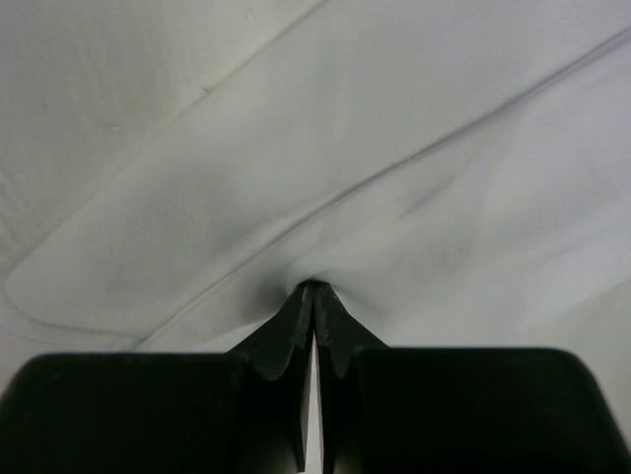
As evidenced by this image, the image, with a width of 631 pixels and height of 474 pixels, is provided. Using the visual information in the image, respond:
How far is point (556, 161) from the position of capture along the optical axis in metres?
0.135

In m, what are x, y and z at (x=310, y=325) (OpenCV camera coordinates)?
(-0.001, 0.024, 0.104)

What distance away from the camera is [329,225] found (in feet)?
0.439

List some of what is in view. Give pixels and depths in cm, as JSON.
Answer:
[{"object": "white t-shirt", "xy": [394, 169], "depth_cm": 12.5}]

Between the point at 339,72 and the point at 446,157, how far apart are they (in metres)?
0.047

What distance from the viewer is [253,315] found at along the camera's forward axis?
151 mm

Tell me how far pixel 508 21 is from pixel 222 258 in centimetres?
10.9

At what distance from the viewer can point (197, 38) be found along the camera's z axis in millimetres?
92

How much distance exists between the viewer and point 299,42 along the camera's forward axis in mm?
97

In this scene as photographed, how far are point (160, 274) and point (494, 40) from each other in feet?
0.402

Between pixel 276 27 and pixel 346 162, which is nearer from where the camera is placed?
pixel 276 27

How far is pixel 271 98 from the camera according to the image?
0.339 ft

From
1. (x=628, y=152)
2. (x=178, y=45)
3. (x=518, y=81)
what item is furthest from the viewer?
(x=628, y=152)

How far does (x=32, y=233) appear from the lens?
0.113m

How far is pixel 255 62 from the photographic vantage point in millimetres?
98

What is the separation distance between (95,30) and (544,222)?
15.8cm

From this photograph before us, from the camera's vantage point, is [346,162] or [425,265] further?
[425,265]

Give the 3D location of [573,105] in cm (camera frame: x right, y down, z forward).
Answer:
(8.5, -4.2, 12.5)
